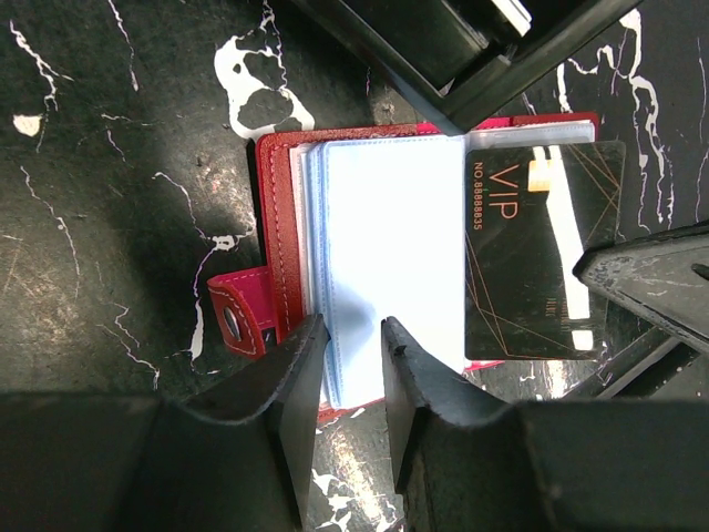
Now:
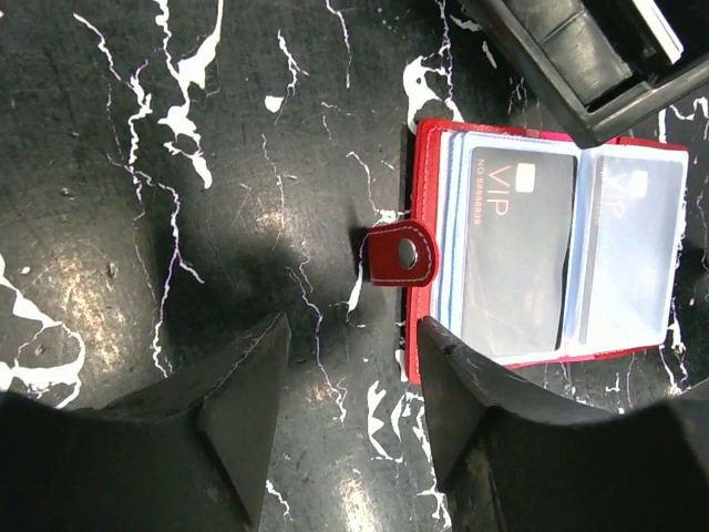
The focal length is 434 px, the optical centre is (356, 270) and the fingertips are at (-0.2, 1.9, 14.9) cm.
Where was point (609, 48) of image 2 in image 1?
[454, 15]
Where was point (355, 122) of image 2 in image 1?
[155, 134]
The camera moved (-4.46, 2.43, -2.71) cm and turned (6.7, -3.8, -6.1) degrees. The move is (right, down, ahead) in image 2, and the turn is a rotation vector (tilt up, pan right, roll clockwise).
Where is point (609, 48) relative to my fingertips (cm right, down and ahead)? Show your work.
Same point in image 1: (454, 15)
Lens distortion: small
With the camera's turn undone = (454, 15) rotated by (-6.7, 3.8, 6.1) degrees = (501, 88)
Parallax in x = 501 - 609 = -108 px
Pixels from centre = 501 - 356 = 145 px
Depth = (focal length · move right - pixels from centre · move ahead) / parallax = (434 · (-4.46) - 145 · (-2.71)) / (-108) = (-1935.64 - (-392.95)) / (-108) = -1542.69 / (-108) = 14.3 cm
Right of the camera ≈ 8.5 cm
Down from the camera ≈ -7.4 cm
From the fingertips = (right, down, depth) - fingertips = (8.5, -7.4, 14.3) - (-0.2, 1.9, 14.9) = (8.7, -9.3, -0.6) cm
Is that point where the fingertips would close? no
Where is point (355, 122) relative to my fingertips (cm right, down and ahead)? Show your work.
Same point in image 1: (155, 134)
Lens distortion: small
With the camera's turn undone = (155, 134) rotated by (-6.7, 3.8, 6.1) degrees = (206, 173)
Parallax in x = 206 - 355 = -149 px
Pixels from centre = 206 - 356 = -150 px
Depth = (focal length · move right - pixels from centre · move ahead) / parallax = (434 · (-4.46) - (-150) · (-2.71)) / (-149) = (-1935.64 - 406.5) / (-149) = -2342.14 / (-149) = 15.7 cm
Right of the camera = (x - centre x) · depth / focal length = (355 - 356) · 15.7 / 434 = 0.0 cm
Down from the camera = (y - centre y) · depth / focal length = (122 - 270) · 15.7 / 434 = -5.4 cm
From the fingertips = (right, down, depth) - fingertips = (0.0, -5.4, 15.7) - (-0.2, 1.9, 14.9) = (0.2, -7.3, 0.8) cm
Is that point where the fingertips would close? no
